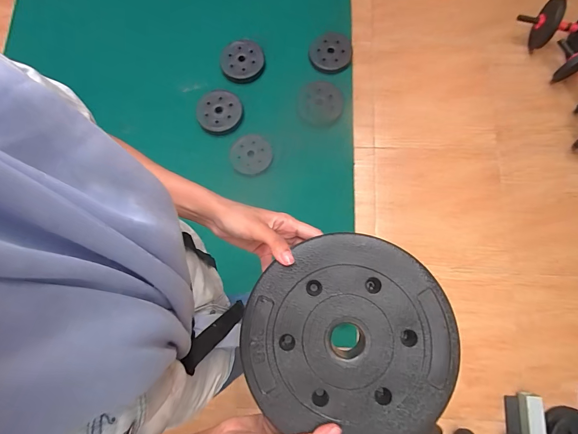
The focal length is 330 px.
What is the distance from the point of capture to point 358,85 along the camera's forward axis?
56.05 inches

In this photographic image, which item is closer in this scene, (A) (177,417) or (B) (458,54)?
(A) (177,417)

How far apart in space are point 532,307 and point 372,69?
1.11 m

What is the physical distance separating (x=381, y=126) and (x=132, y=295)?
1.33m

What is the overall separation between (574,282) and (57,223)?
1591 millimetres

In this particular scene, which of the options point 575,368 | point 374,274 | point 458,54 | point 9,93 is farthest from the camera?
point 458,54

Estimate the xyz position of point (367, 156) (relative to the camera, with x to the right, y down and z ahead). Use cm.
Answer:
(31.9, -24.4, 135.9)

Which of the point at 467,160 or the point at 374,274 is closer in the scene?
the point at 374,274

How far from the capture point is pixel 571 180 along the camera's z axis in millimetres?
1317

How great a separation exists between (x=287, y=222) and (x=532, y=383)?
128.6 cm

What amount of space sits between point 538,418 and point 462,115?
43.23 inches

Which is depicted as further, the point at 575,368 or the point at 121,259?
the point at 575,368

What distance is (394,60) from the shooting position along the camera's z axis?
143.5 cm

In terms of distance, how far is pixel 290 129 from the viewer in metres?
1.45

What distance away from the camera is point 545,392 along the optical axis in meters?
1.15

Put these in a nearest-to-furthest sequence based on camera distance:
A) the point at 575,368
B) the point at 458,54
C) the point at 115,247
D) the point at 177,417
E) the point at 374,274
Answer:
the point at 115,247 → the point at 374,274 → the point at 177,417 → the point at 575,368 → the point at 458,54

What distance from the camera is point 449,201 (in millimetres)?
1299

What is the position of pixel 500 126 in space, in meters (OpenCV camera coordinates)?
(0.858, -0.367, 1.360)

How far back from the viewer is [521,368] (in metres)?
1.16

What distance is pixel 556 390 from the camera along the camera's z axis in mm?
1152

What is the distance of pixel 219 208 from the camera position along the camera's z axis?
344 mm

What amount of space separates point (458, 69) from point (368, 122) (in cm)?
45.1

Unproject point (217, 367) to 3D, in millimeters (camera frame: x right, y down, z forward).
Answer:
(-105, 222, 494)
